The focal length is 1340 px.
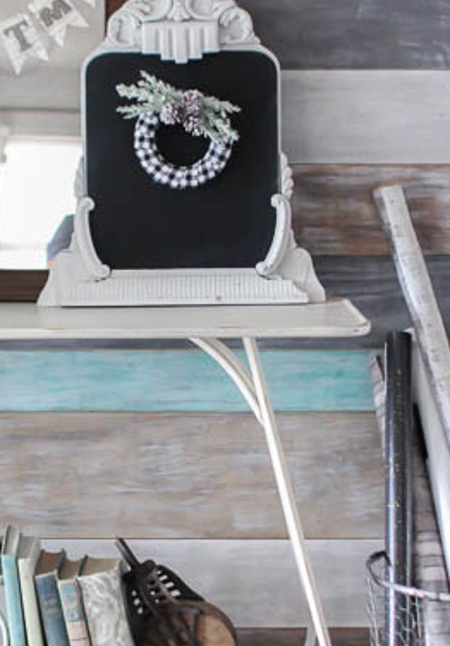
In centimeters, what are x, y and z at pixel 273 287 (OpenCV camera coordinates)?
(8, -6, 216)

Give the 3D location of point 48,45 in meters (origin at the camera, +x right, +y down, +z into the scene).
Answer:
(-0.29, -0.46, 2.20)

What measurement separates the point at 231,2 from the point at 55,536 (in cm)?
96

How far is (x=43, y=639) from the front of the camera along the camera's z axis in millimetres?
2017

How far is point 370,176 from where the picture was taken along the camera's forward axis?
2.30 meters

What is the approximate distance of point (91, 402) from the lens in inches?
91.4

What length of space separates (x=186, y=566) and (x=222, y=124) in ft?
2.54

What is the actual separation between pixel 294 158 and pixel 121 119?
311mm

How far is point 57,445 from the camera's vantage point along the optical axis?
232cm

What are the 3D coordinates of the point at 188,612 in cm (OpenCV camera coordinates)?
(-6, 45, 209)

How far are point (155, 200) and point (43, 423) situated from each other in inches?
17.7

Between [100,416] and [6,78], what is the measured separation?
0.60 m

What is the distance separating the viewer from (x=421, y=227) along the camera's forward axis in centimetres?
232

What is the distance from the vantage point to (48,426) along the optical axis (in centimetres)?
232

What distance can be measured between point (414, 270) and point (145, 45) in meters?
0.57

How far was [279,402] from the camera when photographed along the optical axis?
234 cm

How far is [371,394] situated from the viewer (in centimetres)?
235

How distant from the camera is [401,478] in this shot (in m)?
2.13
